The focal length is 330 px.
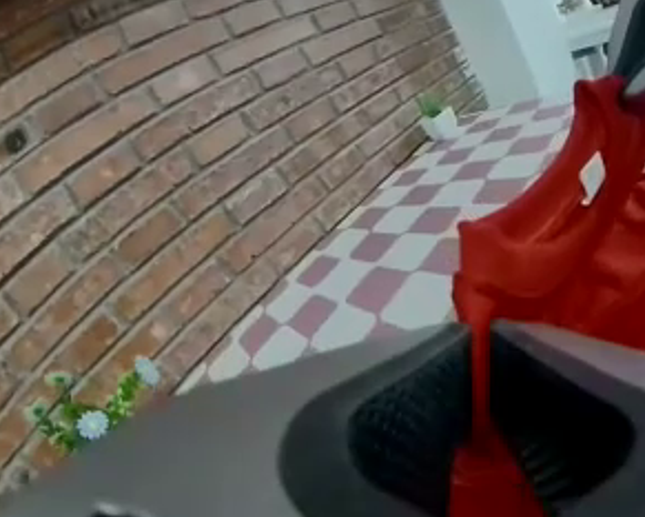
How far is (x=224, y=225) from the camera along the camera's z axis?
0.629m

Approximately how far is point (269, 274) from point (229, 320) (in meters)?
0.108

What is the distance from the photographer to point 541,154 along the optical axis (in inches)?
17.02

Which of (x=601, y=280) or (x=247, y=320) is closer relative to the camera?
(x=601, y=280)

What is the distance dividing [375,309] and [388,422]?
0.361 meters

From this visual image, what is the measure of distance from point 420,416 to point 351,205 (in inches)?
26.31

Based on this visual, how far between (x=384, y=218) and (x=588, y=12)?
5.465 ft

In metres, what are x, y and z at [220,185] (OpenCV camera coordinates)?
(-0.181, -0.119, 0.617)

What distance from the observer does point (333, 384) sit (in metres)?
0.083

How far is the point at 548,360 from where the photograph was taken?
0.249ft

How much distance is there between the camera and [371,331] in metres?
0.411

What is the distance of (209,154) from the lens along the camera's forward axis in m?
0.600

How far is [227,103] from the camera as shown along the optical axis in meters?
0.598

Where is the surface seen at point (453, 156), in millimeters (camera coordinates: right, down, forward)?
(263, -209, 645)

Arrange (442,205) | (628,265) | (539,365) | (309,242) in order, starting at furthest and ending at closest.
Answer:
(309,242)
(442,205)
(628,265)
(539,365)

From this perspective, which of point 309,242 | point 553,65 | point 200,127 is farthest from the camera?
point 553,65

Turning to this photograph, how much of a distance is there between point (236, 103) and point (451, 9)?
28.71 inches

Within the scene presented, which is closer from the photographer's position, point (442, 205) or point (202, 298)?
point (442, 205)

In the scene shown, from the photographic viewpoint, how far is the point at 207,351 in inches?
24.94

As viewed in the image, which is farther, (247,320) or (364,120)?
(364,120)

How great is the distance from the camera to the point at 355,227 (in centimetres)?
66.5

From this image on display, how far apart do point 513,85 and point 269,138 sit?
76.1 centimetres

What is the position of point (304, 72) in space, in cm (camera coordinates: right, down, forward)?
(-6.0, -37.2, 65.2)
